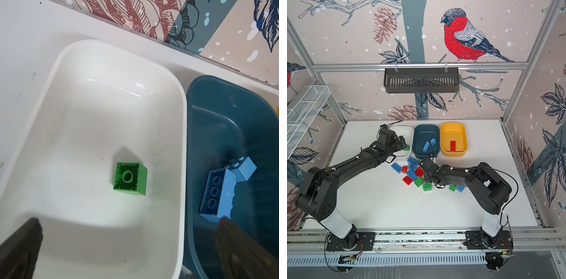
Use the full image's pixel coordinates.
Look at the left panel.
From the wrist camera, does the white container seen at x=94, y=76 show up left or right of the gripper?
left

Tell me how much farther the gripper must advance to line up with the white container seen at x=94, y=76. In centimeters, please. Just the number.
20.5

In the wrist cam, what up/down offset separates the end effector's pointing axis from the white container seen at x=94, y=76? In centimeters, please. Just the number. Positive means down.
-2.4

